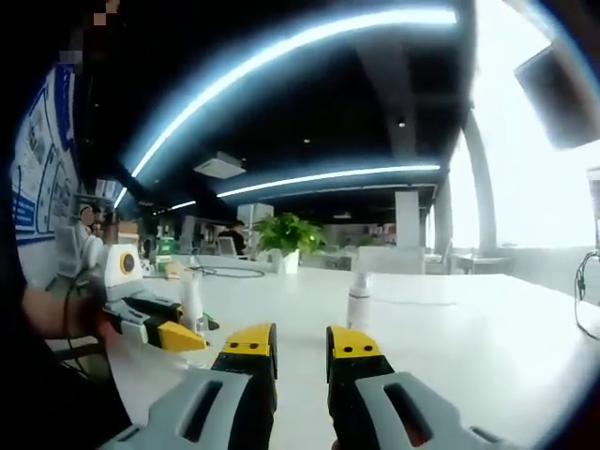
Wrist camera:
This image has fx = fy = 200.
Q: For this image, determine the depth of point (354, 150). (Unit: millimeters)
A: I'd estimate 3229 mm.
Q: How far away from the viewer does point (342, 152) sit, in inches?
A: Roughly 130.7 in from the viewpoint.
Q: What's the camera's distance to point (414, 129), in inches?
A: Around 97.2 in.
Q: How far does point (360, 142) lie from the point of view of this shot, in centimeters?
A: Approximately 300.2 cm.
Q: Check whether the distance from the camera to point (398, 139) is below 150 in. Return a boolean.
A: true
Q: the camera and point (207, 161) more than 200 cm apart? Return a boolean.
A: true
